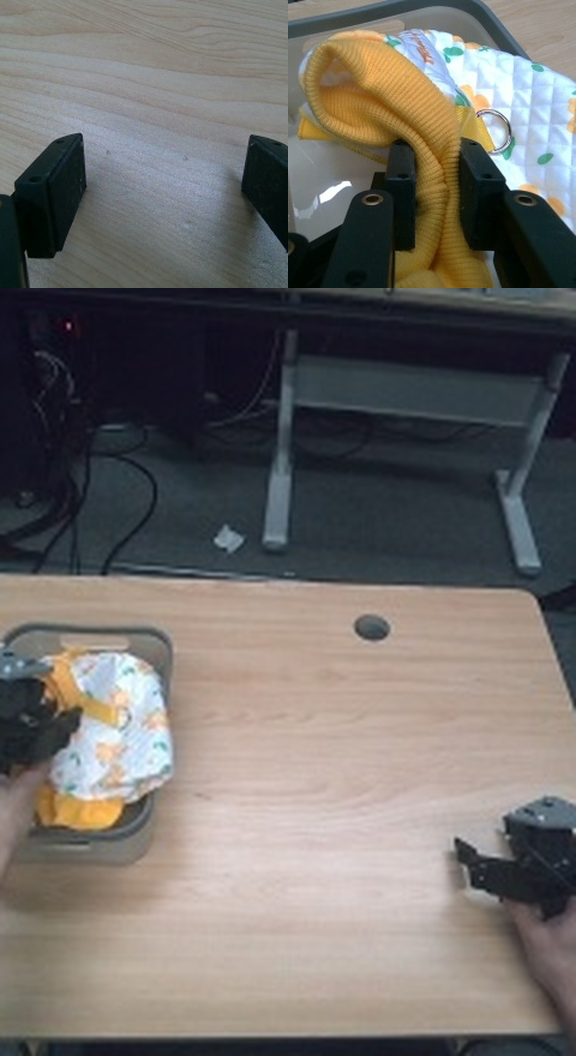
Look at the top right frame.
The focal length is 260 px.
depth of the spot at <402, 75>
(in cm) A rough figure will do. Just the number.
9
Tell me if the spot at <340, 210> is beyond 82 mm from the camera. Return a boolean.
true
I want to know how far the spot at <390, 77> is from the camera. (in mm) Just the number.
85
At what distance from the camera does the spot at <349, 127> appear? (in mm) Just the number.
94
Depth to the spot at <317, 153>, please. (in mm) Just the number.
220
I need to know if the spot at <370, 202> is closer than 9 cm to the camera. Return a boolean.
true
